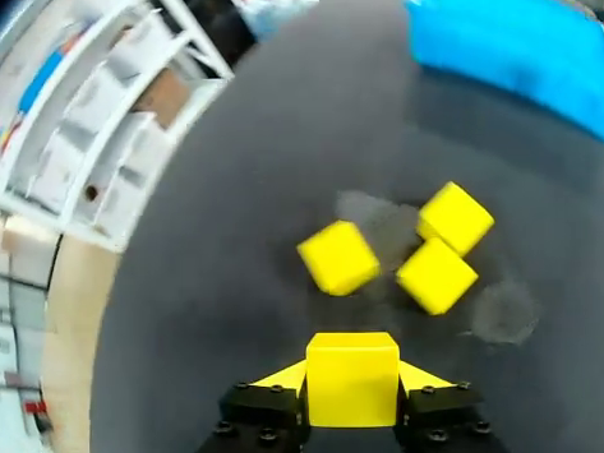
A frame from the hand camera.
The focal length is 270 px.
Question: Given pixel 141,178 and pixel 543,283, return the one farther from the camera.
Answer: pixel 141,178

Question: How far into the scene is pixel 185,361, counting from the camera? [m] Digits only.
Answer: 0.190

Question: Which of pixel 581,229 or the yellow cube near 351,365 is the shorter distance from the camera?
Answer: yellow cube near 351,365

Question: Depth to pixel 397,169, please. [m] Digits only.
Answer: 0.183

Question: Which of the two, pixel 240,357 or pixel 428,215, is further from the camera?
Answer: pixel 240,357

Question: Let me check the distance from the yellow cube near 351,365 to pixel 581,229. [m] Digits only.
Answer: 0.199

